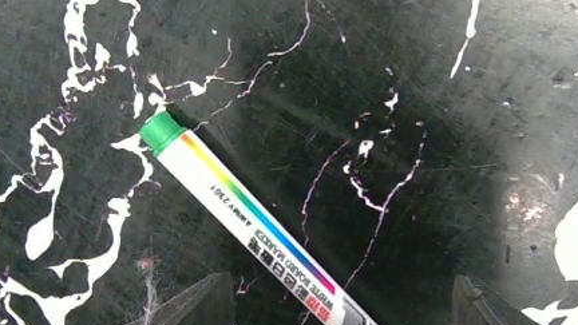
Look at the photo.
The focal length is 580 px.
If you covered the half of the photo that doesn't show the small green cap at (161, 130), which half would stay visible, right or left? left
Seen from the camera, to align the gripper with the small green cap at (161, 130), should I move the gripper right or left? left
